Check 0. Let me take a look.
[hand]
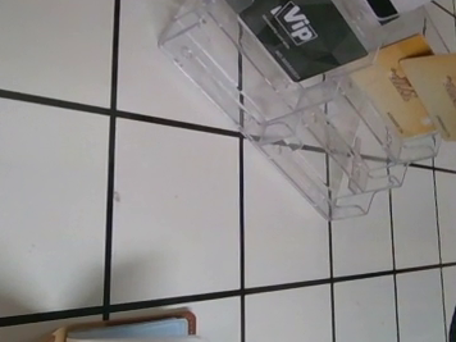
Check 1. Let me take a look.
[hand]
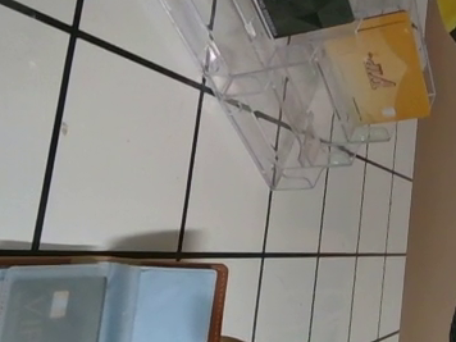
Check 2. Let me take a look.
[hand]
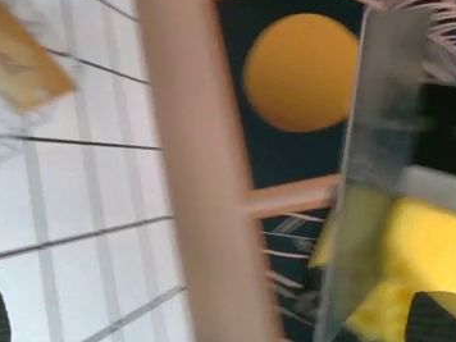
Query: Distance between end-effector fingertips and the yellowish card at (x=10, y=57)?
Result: 29.9 cm
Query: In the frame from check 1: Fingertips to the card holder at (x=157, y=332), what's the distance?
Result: 17.9 cm
